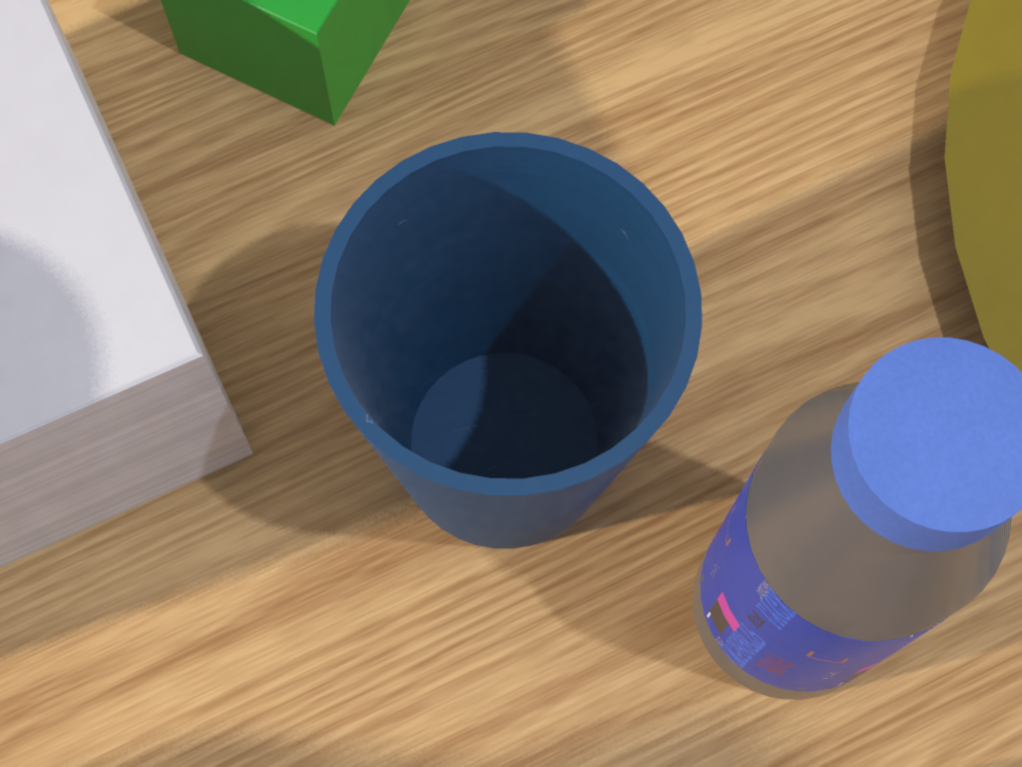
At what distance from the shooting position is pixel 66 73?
1.085 feet

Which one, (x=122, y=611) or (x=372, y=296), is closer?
(x=372, y=296)

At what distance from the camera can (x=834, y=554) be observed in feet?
0.865

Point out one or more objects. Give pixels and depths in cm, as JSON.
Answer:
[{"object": "cup", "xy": [507, 329], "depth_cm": 37.3}]

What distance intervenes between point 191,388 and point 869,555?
0.141 m

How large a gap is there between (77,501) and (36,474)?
0.026m

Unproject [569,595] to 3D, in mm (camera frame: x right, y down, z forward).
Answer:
(13, 48, 371)

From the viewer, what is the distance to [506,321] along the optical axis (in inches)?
14.55

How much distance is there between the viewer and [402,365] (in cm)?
35.7

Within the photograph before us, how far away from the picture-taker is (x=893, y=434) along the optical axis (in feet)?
0.790

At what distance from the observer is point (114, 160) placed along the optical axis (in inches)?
12.81

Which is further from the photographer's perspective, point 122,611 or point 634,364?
point 122,611

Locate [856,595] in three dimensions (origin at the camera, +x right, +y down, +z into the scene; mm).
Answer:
(57, 35, 268)

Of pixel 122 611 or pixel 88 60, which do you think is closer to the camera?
pixel 122 611

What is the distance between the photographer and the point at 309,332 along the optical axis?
1.280 ft

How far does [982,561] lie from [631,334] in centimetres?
9.6

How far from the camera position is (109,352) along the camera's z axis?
312mm

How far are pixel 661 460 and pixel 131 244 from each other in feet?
0.438
